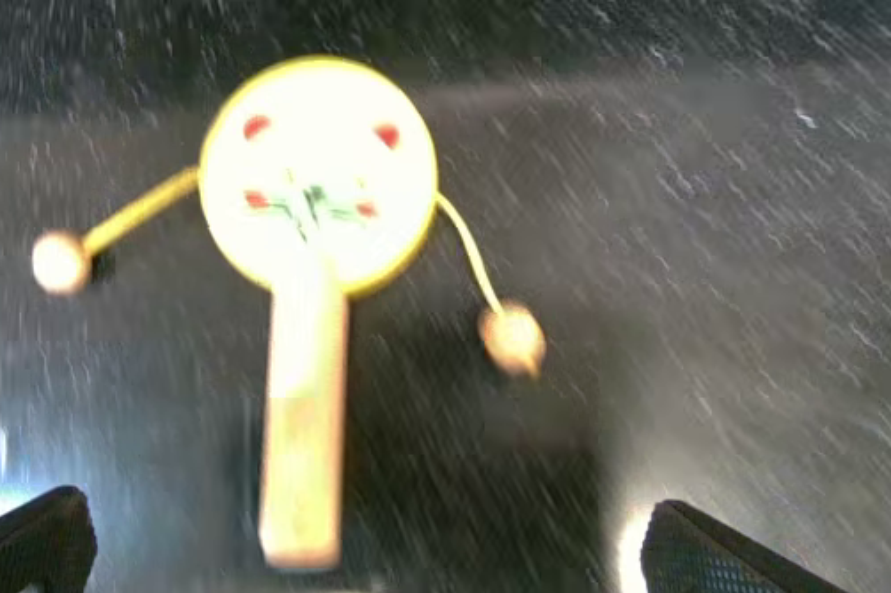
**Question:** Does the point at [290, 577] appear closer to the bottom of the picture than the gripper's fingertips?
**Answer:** yes

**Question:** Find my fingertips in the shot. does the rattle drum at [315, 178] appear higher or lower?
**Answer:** higher

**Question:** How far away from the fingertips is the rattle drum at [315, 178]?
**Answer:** 6.2 cm

